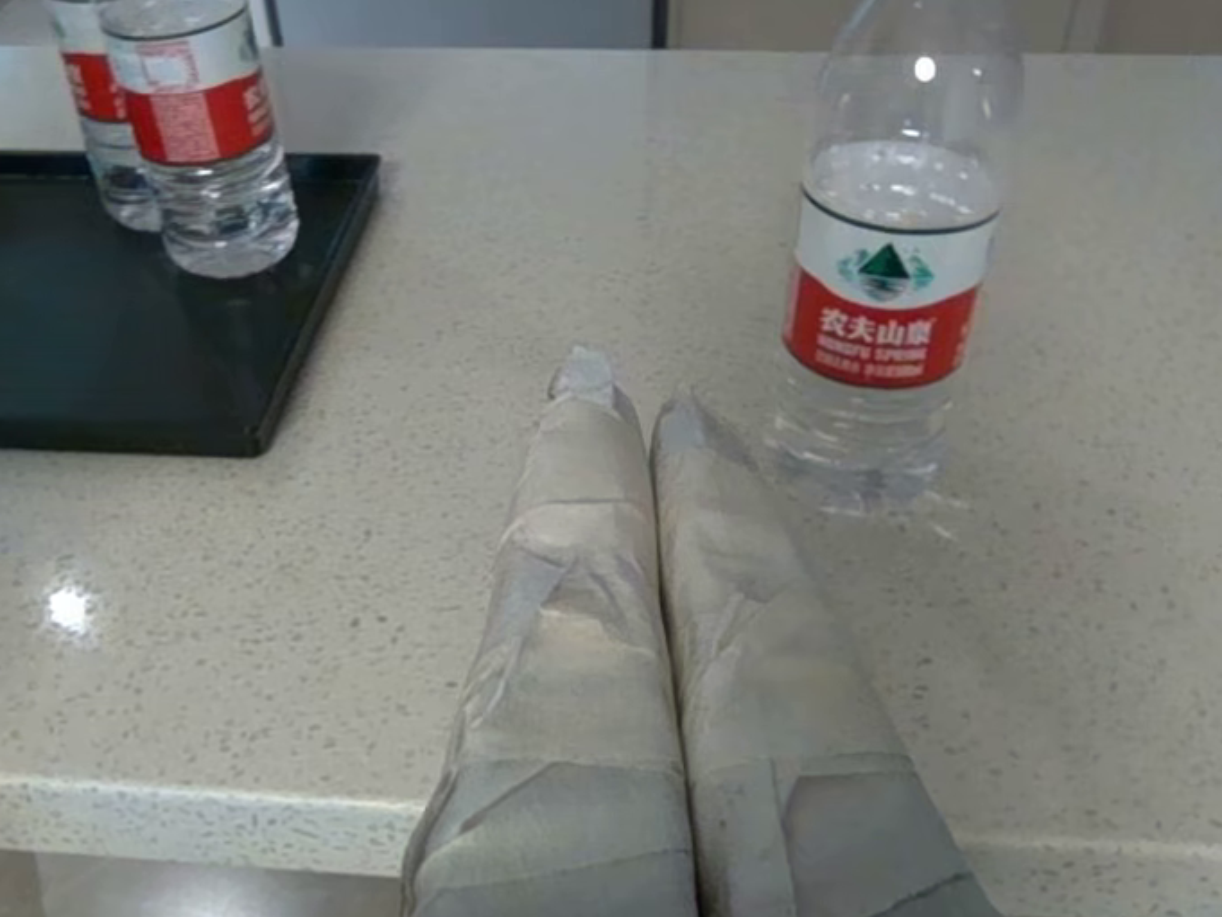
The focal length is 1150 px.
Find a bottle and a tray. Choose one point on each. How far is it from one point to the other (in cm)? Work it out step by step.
Bottle: pixel (919, 76), depth: about 30.8 cm
Tray: pixel (74, 350), depth: about 48.0 cm
Difference in the image plane: about 30.2 cm
Depth difference = 48.0 - 30.8 = 17.2 cm
Distance = sqrt(difference in the image plane^2 + depth difference^2) = sqrt(30.2^2 + 17.2^2) = 34.8 cm
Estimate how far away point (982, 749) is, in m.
0.320
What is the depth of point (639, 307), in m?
0.498
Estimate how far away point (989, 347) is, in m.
0.472
